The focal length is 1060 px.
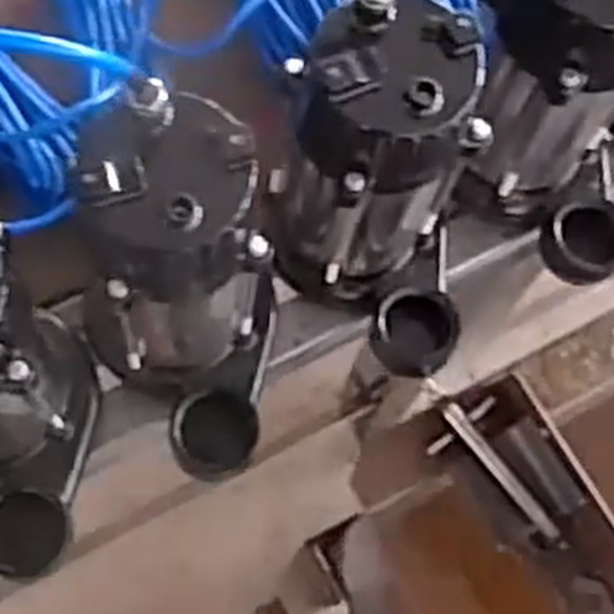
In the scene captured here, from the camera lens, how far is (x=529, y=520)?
2.275 ft

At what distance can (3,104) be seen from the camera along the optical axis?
707 mm

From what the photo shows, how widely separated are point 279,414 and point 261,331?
879 mm

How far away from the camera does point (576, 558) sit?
0.706m

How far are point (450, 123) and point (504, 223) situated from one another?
0.252 metres

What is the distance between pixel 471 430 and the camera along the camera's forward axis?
2.283 feet

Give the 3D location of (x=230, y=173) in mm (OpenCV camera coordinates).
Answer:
(-36, -63, 499)

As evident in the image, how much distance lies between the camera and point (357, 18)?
54.9 cm

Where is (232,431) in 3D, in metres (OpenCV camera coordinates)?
(-0.046, 0.075, 0.656)

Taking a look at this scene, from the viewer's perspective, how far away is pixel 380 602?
2.235 ft

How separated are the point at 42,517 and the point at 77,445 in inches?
1.86

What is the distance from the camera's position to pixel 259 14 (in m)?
0.761

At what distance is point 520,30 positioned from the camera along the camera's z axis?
1.938 ft

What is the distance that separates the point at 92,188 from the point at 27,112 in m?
0.259

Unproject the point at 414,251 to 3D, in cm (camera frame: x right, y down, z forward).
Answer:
(7.0, -3.7, 71.1)

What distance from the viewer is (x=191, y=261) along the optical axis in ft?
1.711
